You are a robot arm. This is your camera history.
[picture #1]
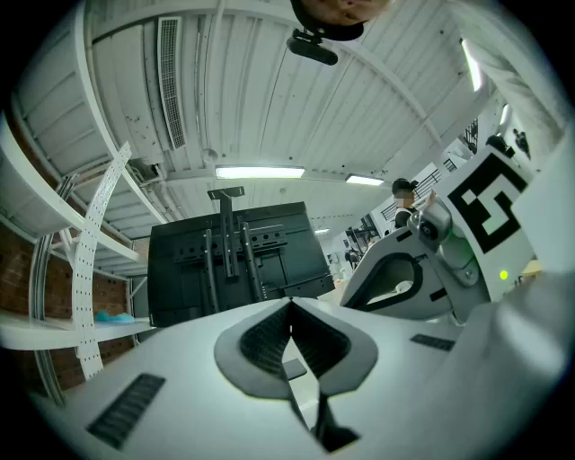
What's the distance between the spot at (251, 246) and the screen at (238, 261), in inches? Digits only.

5.3

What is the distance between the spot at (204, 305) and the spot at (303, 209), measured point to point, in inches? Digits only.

33.7

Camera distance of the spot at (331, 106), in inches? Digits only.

49.7

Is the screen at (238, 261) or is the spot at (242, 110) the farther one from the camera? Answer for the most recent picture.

spot at (242, 110)

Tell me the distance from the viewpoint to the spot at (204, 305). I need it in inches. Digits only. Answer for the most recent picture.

22.7

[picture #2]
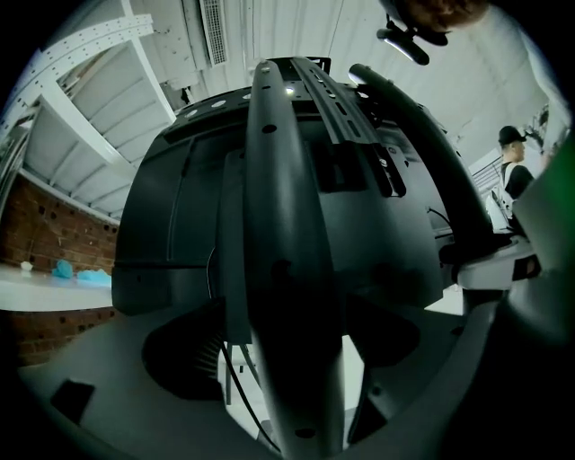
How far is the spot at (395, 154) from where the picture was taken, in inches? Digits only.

7.8

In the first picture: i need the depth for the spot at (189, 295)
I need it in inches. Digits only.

23.3

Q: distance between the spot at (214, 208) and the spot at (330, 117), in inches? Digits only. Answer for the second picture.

8.6

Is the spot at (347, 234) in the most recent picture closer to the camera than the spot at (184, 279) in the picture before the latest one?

Yep

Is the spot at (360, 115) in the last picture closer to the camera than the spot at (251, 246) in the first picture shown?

Yep

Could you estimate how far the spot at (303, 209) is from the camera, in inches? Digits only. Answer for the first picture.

38.1

